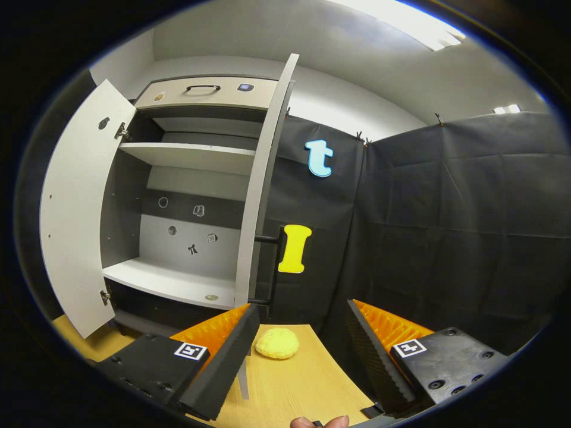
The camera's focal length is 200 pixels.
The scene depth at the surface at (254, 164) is 204 millimeters.
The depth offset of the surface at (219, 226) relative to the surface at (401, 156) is -173 millimeters.
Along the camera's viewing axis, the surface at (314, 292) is 1146 millimeters out.
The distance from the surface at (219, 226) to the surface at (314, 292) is 801 millimeters.
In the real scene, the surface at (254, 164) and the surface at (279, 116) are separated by 361 millimeters, point to point.
